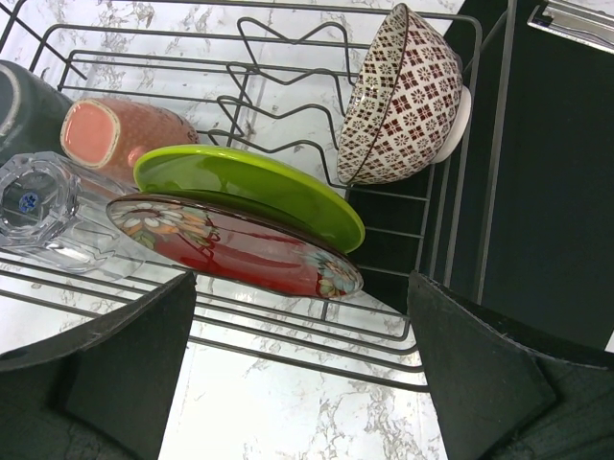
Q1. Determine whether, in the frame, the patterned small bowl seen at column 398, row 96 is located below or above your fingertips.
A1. above

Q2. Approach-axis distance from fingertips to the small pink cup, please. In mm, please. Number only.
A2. 125

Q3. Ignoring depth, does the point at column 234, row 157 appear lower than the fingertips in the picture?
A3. no

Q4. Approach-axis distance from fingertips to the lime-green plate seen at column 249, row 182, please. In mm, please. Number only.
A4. 61

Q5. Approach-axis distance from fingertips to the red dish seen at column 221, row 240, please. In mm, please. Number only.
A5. 74

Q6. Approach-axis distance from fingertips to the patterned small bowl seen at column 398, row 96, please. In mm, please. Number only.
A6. 102

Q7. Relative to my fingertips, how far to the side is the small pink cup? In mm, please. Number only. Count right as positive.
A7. -119

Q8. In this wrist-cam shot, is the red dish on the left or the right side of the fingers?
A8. left

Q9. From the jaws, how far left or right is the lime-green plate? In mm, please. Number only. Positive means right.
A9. -26

